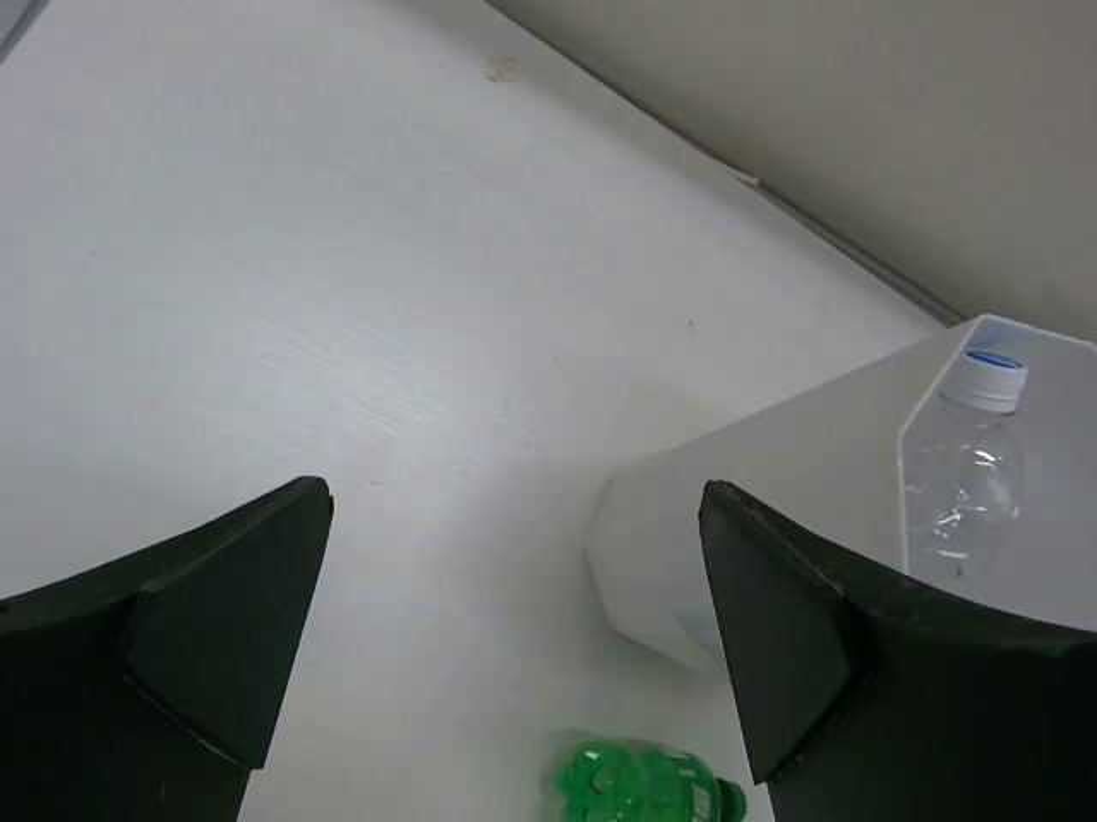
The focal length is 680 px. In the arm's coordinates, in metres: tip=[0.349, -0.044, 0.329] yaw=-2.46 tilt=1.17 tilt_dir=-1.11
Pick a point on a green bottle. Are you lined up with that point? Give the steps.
Green bottle: at (611, 780)
Spot straight below the gripper: (302, 543)
Error right in the picture: about 0.192 m
Error up in the picture: about -0.146 m
Picture right, in the arm's axes = (cos(yaw), sin(yaw)) = (cos(-2.46), sin(-2.46)) = (-0.777, -0.630)
Picture up, in the arm's axes = (-sin(yaw), cos(yaw)) = (0.630, -0.777)
Move = error right * picture right + error up * picture up = 0.192 * (-0.777, -0.630) + (-0.146) * (0.630, -0.777) = (-0.241, -0.008) m
Target = tip + move = (0.349, -0.044) + (-0.241, -0.008) = (0.108, -0.052) m
Length of the move = sqrt((-0.241)^2 + (-0.008)^2) = 0.241 m
Lined up (within 0.02 m)? 0.241 >= 0.02, so no
